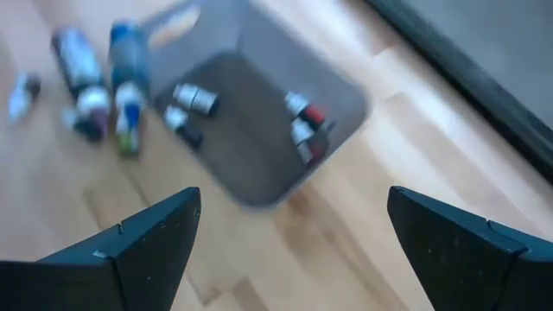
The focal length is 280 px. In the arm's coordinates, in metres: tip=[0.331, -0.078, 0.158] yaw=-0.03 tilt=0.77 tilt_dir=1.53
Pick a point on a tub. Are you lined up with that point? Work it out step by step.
Tub: at (258, 173)
Going straight down, the gripper lands at: (284, 246)
Gap right in the image ≈ -0.026 m
Gap up in the image ≈ 0.070 m
Image right, in the arm's axes = (cos(yaw), sin(yaw)) = (cos(-0.03), sin(-0.03)) = (1.000, -0.030)
Image up, in the arm's axes = (-sin(yaw), cos(yaw)) = (0.030, 1.000)
Move = gap right × image right + gap up × image up = -0.026 × (1.000, -0.030) + 0.070 × (0.030, 1.000) = (-0.024, 0.071) m
New position = tip + move = (0.331, -0.078) + (-0.024, 0.071) = (0.307, -0.007) m
Length of the move = √((-0.024)² + 0.071²) = 0.075 m
Lined up (within 0.02 m)? 0.075 ≥ 0.02, so no
